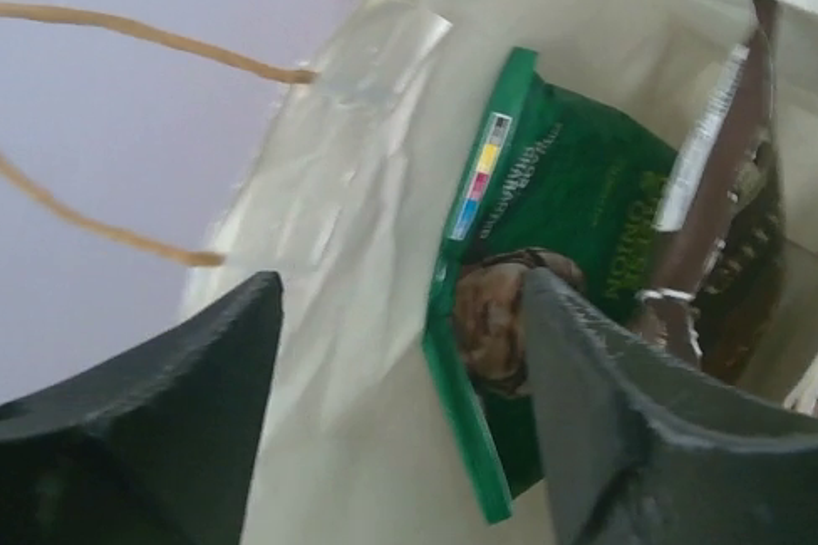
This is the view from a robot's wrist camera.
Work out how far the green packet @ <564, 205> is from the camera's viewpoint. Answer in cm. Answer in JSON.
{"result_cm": 32.2}
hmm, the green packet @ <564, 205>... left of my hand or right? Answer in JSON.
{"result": "right"}
